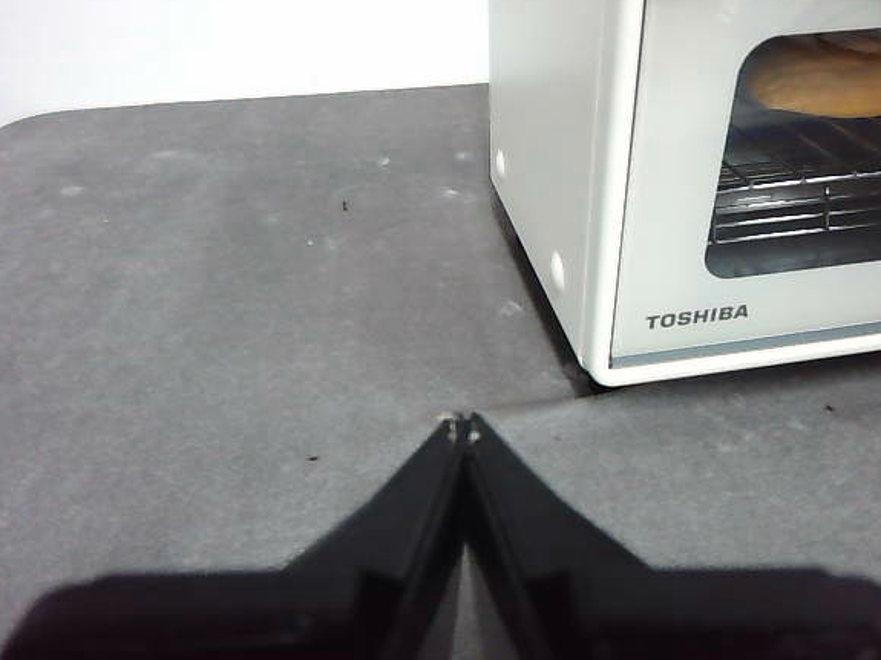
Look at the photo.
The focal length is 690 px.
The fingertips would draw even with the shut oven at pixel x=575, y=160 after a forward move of 14.9 centimeters.
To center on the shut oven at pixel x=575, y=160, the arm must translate right.
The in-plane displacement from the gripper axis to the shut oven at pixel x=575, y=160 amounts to 3.9 centimeters right and 2.9 centimeters up.
